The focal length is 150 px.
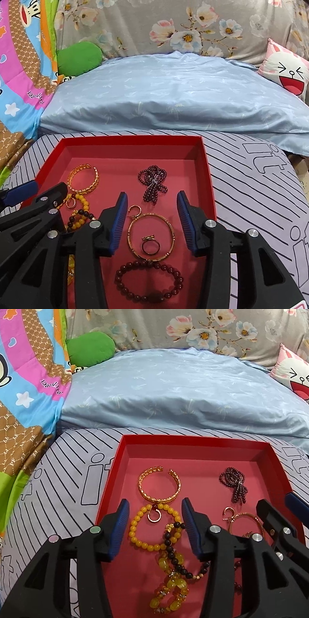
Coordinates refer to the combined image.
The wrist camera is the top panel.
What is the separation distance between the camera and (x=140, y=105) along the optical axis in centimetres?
34.3

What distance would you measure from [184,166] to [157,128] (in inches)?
6.84

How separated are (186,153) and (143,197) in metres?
0.10

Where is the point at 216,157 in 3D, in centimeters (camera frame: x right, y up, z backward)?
(10.6, -0.4, -23.7)

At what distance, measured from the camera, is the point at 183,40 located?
794 mm

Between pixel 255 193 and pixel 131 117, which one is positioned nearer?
pixel 255 193

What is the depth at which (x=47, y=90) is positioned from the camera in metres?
0.48

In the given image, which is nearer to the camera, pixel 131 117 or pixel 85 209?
pixel 85 209

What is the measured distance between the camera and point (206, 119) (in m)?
0.34

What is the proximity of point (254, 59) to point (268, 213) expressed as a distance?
1114mm

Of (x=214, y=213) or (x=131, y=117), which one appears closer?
(x=214, y=213)

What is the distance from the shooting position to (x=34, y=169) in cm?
25.1

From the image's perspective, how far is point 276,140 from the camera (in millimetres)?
326

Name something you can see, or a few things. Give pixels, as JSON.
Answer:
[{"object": "thin gold bangle", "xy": [151, 235]}]

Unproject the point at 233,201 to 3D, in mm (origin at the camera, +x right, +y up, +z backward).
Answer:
(109, -64, -174)

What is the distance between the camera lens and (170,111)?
34.2cm

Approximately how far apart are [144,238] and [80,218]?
0.09 metres

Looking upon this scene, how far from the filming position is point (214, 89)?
1.293 ft
